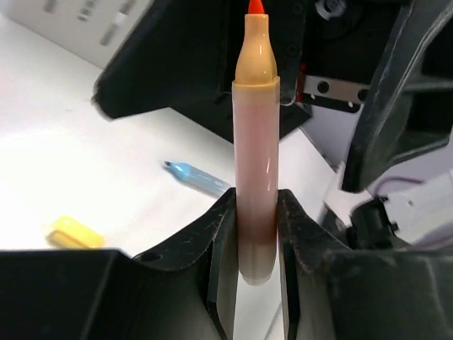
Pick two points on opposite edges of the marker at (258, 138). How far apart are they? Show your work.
Actual span ≈ 1.5 cm
Endpoints: (234, 138), (278, 139)
Apparent span = √((278 - 234)² + (139 - 138)²) = 44 px
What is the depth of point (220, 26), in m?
0.161
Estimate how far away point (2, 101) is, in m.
0.316
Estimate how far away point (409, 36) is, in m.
0.100
